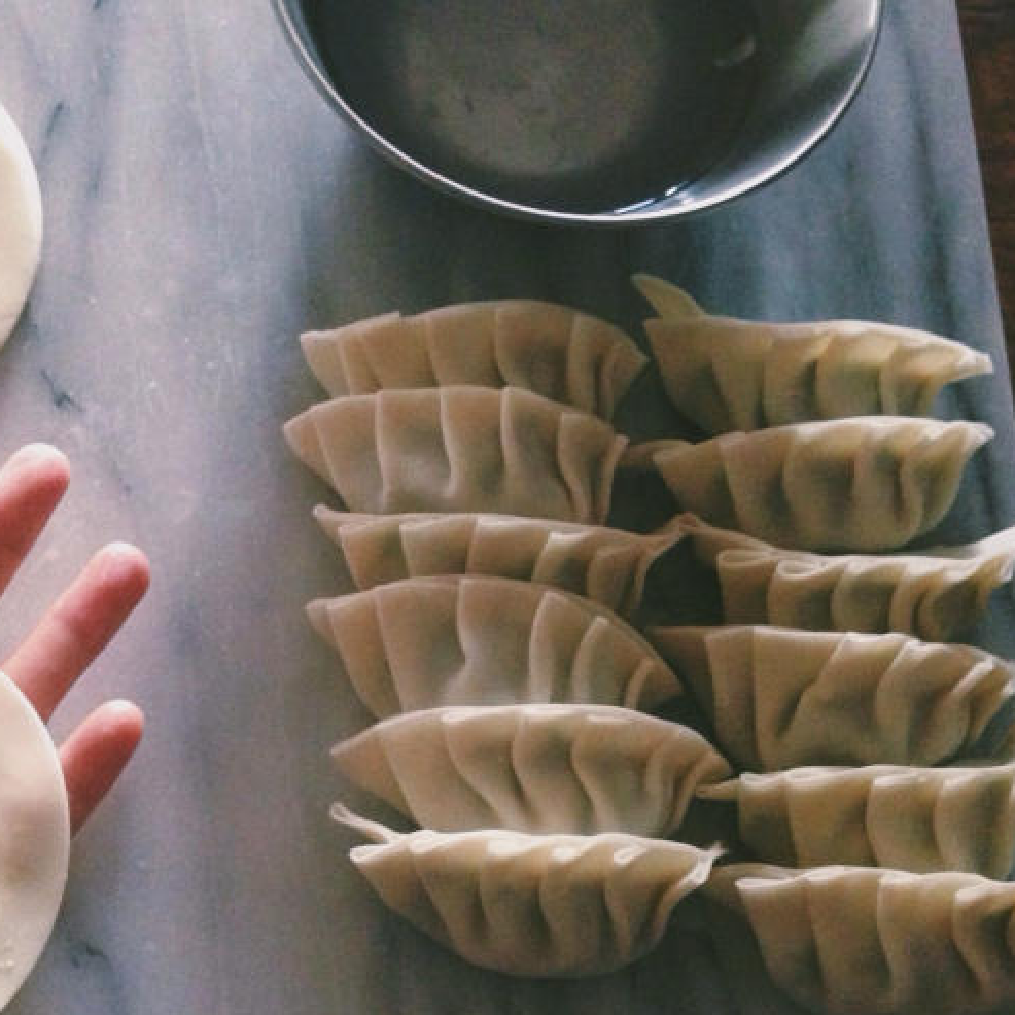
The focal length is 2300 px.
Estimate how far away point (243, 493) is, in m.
0.48
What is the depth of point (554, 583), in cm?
46.5
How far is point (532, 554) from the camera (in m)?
0.46
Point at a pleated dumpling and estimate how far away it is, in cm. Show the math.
Position in the image: (534, 766)
Opposite edges: (336, 762), (727, 775)
Span in the image = √((727 - 336)² + (775 - 762)²) = 391 px
Actual span ≈ 7.7 cm
Depth = focal length × actual span / span in the image = 2300 × 7.7 / 391 = 45.3 cm
